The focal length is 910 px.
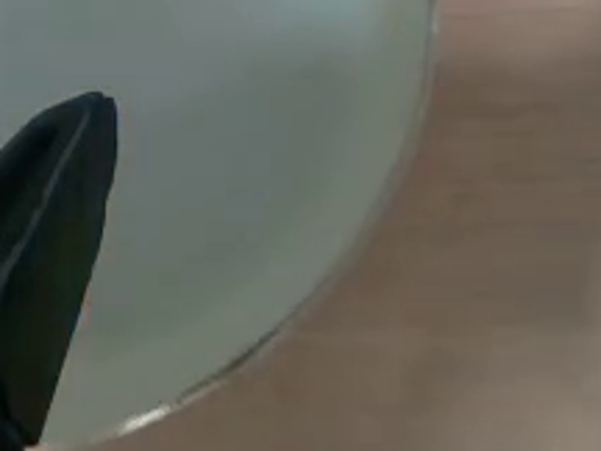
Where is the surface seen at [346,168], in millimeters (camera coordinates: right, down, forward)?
(8, -10, 149)

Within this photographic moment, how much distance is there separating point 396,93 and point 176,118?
1.54 inches

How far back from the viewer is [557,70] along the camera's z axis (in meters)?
0.153

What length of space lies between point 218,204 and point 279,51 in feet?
0.092

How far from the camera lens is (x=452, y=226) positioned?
0.155m

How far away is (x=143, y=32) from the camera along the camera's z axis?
16.3 cm

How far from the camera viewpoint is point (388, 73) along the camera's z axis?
0.150m

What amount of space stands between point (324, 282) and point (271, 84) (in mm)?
36

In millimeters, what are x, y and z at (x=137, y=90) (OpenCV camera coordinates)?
(-28, -24, 163)

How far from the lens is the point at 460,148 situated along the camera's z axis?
0.507ft

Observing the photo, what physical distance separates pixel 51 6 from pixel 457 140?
0.078 metres

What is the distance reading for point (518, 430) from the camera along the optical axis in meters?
0.154

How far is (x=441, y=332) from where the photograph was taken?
0.156 metres

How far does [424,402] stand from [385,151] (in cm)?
4.3

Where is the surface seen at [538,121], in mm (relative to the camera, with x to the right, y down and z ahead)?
(41, -18, 153)

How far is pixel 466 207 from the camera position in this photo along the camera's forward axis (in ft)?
0.507

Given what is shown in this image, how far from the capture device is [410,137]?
14.7 cm
